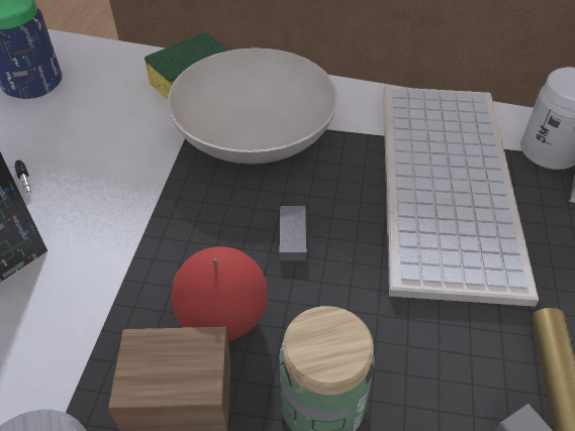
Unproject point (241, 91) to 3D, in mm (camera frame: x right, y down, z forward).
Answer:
(-56, -151, 722)

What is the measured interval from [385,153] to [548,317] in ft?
0.813

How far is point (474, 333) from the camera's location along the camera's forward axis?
51.3cm

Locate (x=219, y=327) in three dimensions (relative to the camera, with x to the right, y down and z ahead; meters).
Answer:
(-0.051, 0.085, 0.458)

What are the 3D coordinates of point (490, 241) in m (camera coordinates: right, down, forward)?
(0.192, 0.025, 0.558)

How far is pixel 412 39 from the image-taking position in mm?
953

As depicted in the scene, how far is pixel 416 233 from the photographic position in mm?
569

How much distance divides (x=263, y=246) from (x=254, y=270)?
95 millimetres

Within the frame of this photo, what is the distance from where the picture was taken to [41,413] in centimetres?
34.3

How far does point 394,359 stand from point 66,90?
1.702 feet

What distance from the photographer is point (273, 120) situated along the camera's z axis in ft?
2.288

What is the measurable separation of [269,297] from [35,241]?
22.2cm

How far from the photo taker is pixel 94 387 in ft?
1.584

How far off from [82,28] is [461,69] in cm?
166.0

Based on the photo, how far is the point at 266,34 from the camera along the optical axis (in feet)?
3.350

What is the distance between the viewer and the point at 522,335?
511mm

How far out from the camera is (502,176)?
61.7 cm
